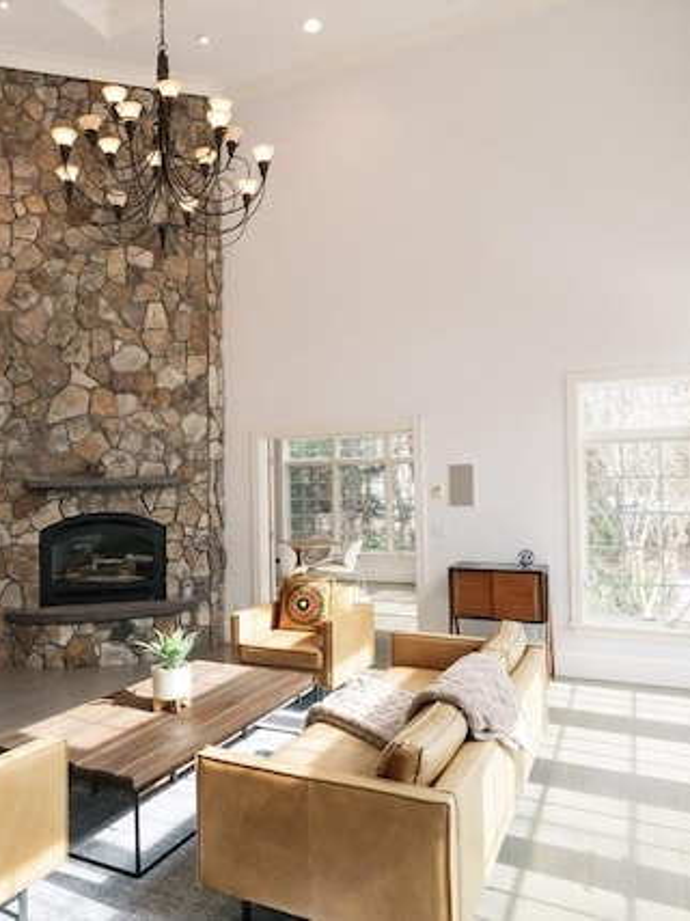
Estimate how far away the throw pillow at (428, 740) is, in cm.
236.7
